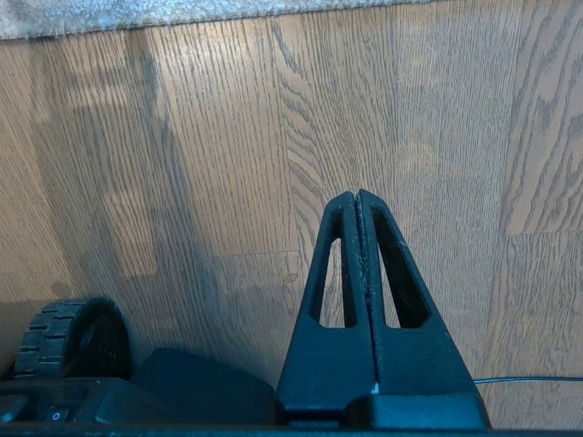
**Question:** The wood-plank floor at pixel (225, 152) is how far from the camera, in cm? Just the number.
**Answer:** 45.7

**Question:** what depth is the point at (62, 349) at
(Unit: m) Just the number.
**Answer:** 0.445

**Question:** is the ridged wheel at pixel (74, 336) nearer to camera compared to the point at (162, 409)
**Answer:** no

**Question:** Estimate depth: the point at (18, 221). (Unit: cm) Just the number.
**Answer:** 51.7

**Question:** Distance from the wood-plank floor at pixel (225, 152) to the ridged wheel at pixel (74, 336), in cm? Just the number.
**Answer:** 26.9

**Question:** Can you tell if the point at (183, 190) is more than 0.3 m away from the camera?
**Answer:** yes

